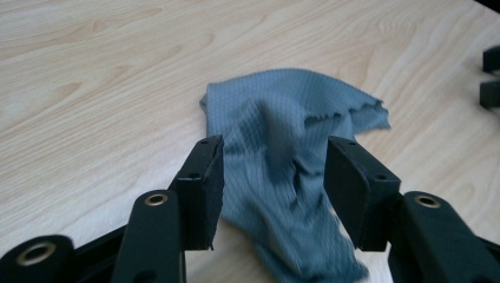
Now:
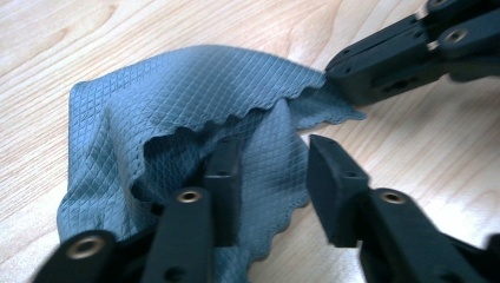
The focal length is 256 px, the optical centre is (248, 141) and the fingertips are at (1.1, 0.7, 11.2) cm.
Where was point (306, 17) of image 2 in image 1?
[348, 63]
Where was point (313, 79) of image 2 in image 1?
[368, 100]
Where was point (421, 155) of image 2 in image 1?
[430, 157]
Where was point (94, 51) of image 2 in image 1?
[203, 64]
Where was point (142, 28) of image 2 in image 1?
[235, 53]
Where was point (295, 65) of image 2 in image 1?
[357, 90]
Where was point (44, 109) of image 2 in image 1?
[173, 98]
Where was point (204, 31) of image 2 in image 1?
[280, 62]
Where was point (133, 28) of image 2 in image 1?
[229, 53]
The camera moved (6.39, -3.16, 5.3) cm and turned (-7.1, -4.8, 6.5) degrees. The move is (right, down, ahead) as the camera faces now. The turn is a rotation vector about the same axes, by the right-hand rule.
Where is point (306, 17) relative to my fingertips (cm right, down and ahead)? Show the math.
Match in image 1: (348, 63)
Lens distortion: small
Corrected for the turn = (348, 63) rotated by (7.1, 4.8, -6.5) degrees = (367, 10)
Parallax in x = 367 − 306 = 61 px
Pixels from centre = 367 − 248 = 119 px
Depth = (focal length × move right − pixels from centre × move ahead) ÷ parallax = (256 × 6.39 − 119 × 5.3) ÷ 61 = (1635.84 − 630.7) ÷ 61 = 1005.14 ÷ 61 = 16.5 cm
Right of the camera = (x − centre x) × depth ÷ focal length = (306 − 248) × 16.5 ÷ 256 = 3.7 cm
Down from the camera = (y − centre y) × depth ÷ focal length = (17 − 141) × 16.5 ÷ 256 = -8.0 cm
From the fingertips = (right, down, depth) − fingertips = (3.7, -8.0, 16.5) − (1.1, 0.7, 11.2) = (2.6, -8.7, 5.3) cm
Between the fingers? no
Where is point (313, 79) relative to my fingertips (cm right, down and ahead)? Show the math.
Match in image 1: (368, 100)
Lens distortion: small
Corrected for the turn = (368, 100) rotated by (7.1, 4.8, -6.5) degrees = (392, 48)
Parallax in x = 392 − 313 = 79 px
Pixels from centre = 392 − 248 = 144 px
Depth = (focal length × move right − pixels from centre × move ahead) ÷ parallax = (256 × 6.39 − 144 × 5.3) ÷ 79 = (1635.84 − 763.2) ÷ 79 = 872.64 ÷ 79 = 11.0 cm
Right of the camera = (x − centre x) × depth ÷ focal length = (313 − 248) × 11.0 ÷ 256 = 2.8 cm
Down from the camera = (y − centre y) × depth ÷ focal length = (79 − 141) × 11.0 ÷ 256 = -2.7 cm
From the fingertips = (right, down, depth) − fingertips = (2.8, -2.7, 11.0) − (1.1, 0.7, 11.2) = (1.7, -3.4, -0.2) cm
Between the fingers? no
